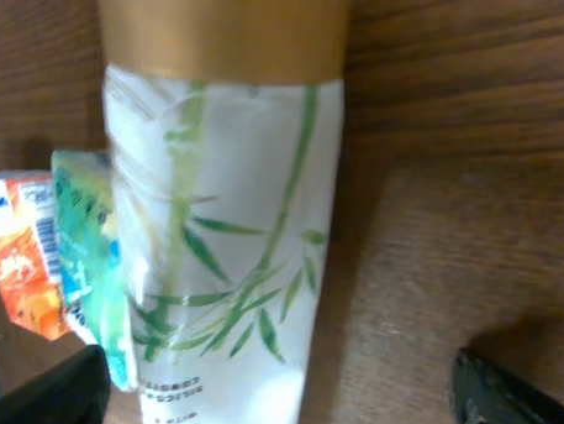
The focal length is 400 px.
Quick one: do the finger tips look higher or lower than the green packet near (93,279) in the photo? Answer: In the photo, the finger tips appear lower than the green packet near (93,279).
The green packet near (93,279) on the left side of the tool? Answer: yes
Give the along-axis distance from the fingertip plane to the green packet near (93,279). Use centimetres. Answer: Roughly 3.3 centimetres ahead of the tips.
